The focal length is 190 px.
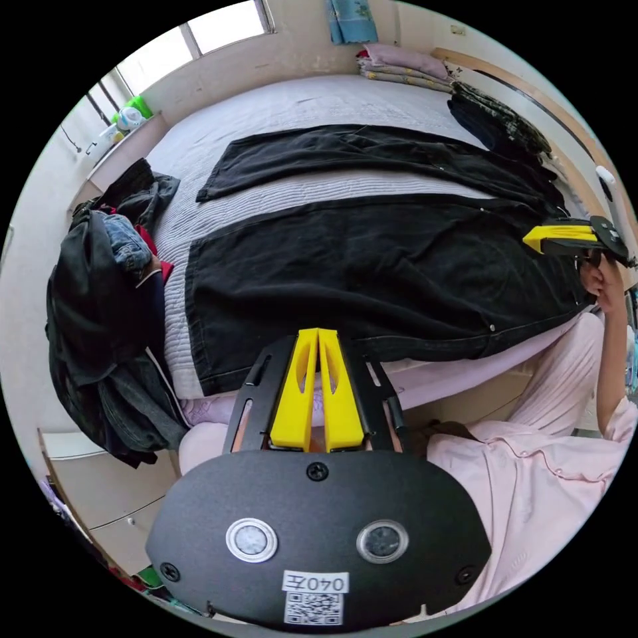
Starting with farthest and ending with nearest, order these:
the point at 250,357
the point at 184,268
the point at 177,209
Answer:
the point at 177,209 → the point at 184,268 → the point at 250,357

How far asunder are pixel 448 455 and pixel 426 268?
1.680 feet

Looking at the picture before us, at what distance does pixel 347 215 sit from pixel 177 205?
53.8 centimetres

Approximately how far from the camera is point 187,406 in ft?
0.94

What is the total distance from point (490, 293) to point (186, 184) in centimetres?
93.8

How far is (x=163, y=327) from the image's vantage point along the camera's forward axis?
0.29m

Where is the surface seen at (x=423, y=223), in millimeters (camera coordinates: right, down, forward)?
(199, -199, 310)

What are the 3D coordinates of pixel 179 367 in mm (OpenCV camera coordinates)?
(-271, 81, 282)

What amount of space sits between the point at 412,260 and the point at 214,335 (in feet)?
1.21

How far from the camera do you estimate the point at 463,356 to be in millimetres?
261

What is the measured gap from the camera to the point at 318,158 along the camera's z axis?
14.60 inches

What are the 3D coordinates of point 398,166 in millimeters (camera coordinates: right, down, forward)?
(193, -406, 357)

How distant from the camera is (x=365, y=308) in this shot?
0.28 metres

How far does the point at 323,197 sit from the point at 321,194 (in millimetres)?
12

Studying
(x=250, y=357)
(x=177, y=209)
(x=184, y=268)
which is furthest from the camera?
(x=177, y=209)

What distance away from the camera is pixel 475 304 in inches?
10.85

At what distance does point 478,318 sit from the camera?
268 mm

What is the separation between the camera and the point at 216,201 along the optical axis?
0.38 m

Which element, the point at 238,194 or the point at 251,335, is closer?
the point at 251,335

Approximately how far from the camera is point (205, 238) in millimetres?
334

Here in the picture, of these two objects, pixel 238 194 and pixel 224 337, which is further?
pixel 238 194

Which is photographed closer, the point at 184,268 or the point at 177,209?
the point at 184,268

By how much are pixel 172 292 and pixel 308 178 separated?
1.337 ft
